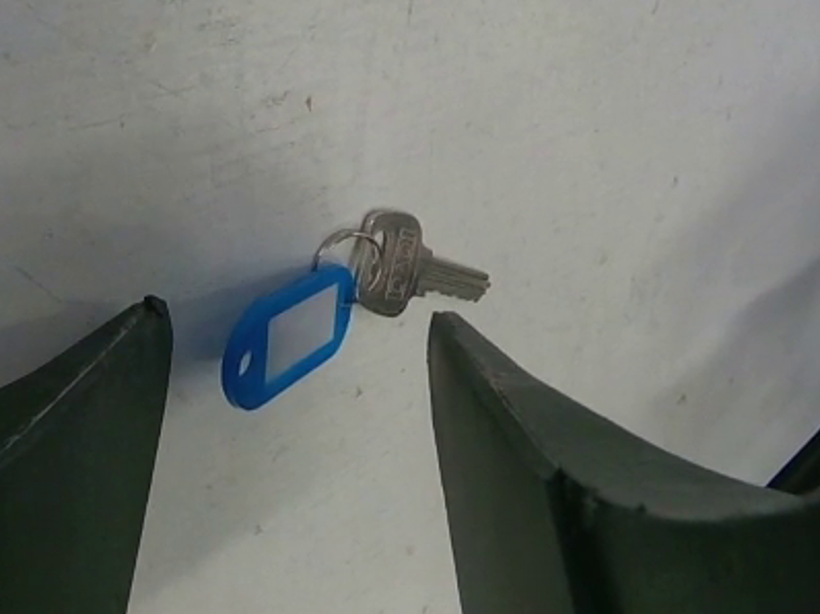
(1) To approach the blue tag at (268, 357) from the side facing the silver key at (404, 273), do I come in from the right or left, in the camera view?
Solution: right
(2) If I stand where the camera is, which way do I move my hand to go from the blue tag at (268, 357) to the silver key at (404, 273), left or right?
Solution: right
